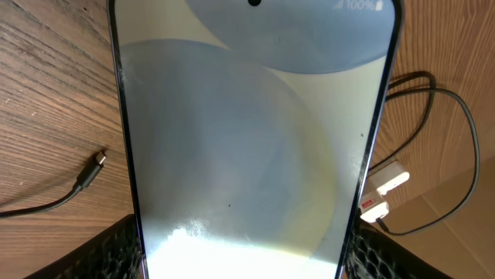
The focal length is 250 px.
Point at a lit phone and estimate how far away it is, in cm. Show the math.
Position in the image: (247, 132)
Opposite edges: (125, 139), (375, 139)
Apparent size = 375 - 125 = 250 px
Real size: about 7.4 cm
Distance = focal length * real size / apparent size = 250 * 7.4 / 250 = 7.4 cm
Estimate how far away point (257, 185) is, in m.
0.079
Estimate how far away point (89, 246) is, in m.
0.067
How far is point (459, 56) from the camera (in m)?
0.250
